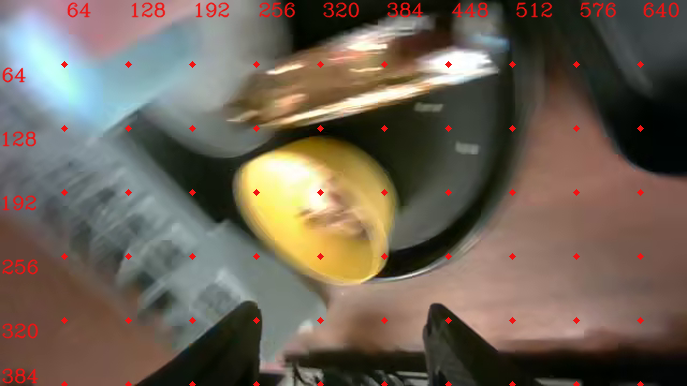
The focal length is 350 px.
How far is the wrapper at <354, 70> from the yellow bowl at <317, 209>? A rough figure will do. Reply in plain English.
Straight-line distance, the wrapper at <354, 70> to the yellow bowl at <317, 209>: 0.13 m.

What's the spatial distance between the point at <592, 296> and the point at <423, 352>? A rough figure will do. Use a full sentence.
The segment joining the point at <592, 296> and the point at <423, 352> has a length of 0.21 m.

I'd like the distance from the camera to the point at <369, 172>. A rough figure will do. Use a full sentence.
The point at <369, 172> is at a depth of 0.23 m.

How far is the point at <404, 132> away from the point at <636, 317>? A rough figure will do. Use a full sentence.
As the crow flies, the point at <404, 132> to the point at <636, 317> is 0.19 m.

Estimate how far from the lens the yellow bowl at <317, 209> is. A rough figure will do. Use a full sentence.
The yellow bowl at <317, 209> sits 0.29 m from the camera.

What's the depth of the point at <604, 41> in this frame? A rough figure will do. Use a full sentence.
The camera sees the point at <604, 41> at a depth of 0.14 m.

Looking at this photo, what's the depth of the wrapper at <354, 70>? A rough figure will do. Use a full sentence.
The camera is separated from the wrapper at <354, 70> by 0.18 m.

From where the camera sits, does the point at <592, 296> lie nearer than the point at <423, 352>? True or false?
True.

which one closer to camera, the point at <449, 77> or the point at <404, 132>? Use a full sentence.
Of the point at <449, 77> and the point at <404, 132>, the camera is closer to the point at <449, 77>.

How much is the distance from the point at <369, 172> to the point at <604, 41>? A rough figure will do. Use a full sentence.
The point at <369, 172> and the point at <604, 41> are 0.14 m apart.

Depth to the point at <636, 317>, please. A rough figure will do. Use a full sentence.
The distance from the camera to the point at <636, 317> is 0.22 m.

